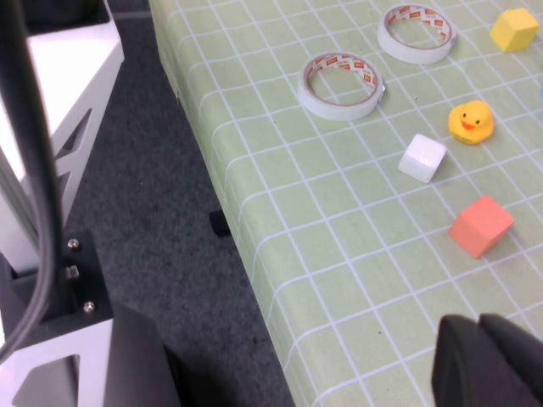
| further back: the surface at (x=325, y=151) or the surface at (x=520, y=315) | surface at (x=325, y=151) |
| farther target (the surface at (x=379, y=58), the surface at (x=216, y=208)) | surface at (x=216, y=208) |
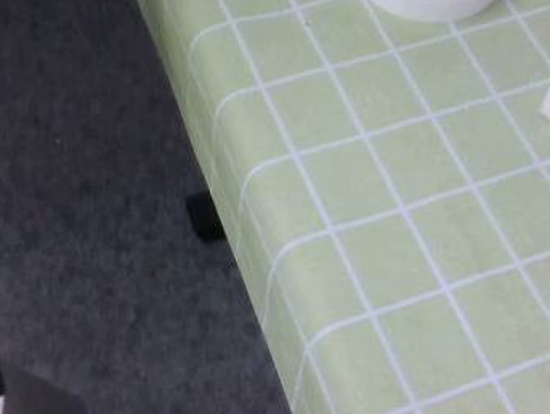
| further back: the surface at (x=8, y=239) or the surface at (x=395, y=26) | surface at (x=8, y=239) |
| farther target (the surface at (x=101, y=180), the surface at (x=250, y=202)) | surface at (x=101, y=180) |
